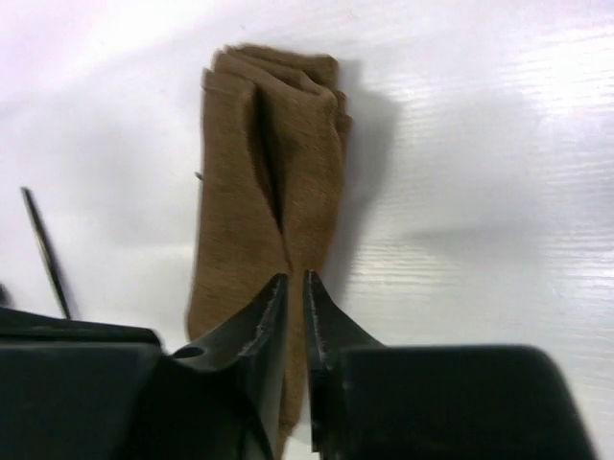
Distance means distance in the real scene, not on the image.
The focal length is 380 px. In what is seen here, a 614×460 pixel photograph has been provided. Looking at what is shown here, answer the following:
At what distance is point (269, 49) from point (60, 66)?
18.3cm

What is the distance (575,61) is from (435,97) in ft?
0.175

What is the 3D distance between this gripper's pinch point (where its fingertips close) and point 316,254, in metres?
0.044

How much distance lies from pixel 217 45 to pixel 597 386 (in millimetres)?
258

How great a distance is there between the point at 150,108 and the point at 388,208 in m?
0.166

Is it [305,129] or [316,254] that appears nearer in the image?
[305,129]

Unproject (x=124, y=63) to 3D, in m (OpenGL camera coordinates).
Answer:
(-0.120, 0.110, -0.244)

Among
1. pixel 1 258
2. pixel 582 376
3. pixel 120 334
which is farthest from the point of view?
pixel 1 258

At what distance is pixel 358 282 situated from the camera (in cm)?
21.2

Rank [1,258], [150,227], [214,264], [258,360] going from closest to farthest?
1. [258,360]
2. [214,264]
3. [150,227]
4. [1,258]

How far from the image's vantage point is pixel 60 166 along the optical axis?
298 mm

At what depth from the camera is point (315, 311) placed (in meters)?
0.101

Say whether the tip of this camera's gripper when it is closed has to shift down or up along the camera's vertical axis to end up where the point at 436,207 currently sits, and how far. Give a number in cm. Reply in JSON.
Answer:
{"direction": "up", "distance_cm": 3.1}

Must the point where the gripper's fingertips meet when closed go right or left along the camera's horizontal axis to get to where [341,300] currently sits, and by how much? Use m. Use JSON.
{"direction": "right", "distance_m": 0.024}

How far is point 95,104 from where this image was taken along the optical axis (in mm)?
265

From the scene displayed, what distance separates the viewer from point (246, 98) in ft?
0.574

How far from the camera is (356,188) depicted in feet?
0.651

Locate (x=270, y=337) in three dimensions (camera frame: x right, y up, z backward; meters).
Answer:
(-0.010, -0.027, -0.097)

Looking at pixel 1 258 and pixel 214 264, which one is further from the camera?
pixel 1 258

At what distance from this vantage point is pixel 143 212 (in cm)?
27.2

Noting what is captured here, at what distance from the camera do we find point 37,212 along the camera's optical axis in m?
0.328

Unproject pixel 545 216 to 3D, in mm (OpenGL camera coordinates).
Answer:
(104, 7, -165)

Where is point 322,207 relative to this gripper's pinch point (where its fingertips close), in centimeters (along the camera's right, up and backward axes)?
(1.2, 3.1, -3.1)

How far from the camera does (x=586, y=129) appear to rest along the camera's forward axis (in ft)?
0.495

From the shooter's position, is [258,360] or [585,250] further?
[585,250]

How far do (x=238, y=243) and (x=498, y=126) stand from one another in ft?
0.460

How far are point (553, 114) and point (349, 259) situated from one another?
0.378 feet
